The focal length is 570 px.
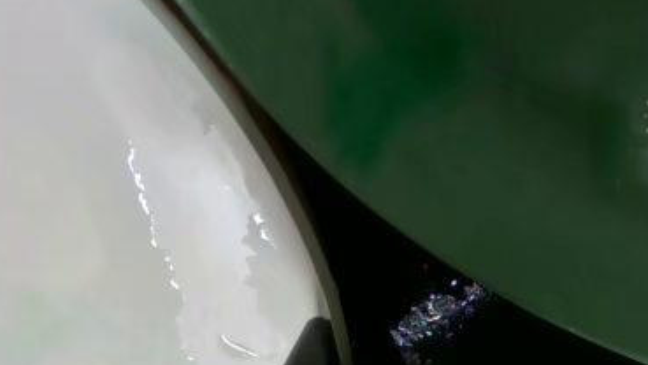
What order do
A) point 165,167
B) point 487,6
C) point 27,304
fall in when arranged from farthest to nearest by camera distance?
1. point 27,304
2. point 165,167
3. point 487,6

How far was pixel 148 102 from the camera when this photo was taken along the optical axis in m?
0.09

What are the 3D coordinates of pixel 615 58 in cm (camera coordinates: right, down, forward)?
(3.8, -1.6, 7.3)

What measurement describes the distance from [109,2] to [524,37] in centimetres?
5.9

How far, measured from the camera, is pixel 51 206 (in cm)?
10.5

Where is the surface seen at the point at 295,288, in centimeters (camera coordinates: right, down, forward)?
(-0.5, 1.8, 9.8)

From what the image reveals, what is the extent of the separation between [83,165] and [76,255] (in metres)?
0.02

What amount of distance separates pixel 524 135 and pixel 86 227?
0.08 metres

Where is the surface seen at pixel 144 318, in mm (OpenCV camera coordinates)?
(-34, 26, 112)

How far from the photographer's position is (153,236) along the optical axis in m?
0.10

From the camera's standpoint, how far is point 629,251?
0.250 ft

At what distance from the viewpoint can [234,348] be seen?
0.355 ft

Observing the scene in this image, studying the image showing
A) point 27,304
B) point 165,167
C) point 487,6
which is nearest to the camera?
point 487,6

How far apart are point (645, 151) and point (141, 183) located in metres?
0.08

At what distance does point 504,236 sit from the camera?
0.258 feet

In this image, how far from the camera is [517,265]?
79 millimetres

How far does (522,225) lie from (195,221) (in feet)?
0.17

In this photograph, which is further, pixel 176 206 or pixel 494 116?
pixel 176 206

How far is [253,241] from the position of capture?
9.6 cm

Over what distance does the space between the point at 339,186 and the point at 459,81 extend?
2.6 cm

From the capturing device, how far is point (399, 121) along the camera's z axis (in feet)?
0.25

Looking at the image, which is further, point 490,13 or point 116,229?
point 116,229

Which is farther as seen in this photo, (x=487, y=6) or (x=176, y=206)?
(x=176, y=206)
